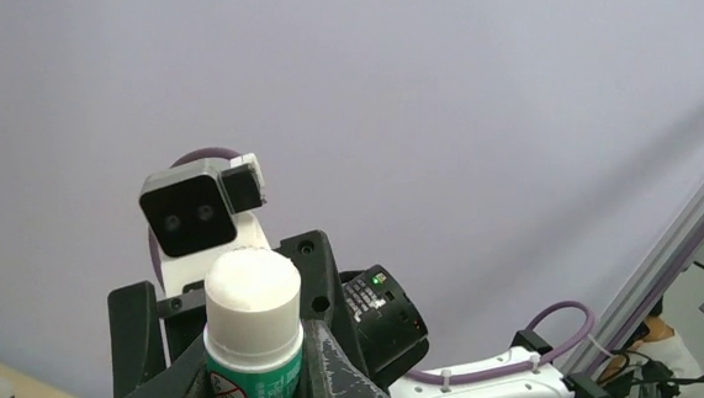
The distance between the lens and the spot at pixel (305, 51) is 26.0 inches.
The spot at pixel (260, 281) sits 3.7 inches from the camera.
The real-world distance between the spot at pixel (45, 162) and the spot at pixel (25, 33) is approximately 6.3 inches.
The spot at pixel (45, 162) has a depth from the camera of 26.3 inches.
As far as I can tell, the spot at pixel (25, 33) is 24.9 inches from the camera.
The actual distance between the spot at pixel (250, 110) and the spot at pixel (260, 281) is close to 23.7 inches.
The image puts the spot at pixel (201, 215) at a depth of 10.5 inches.
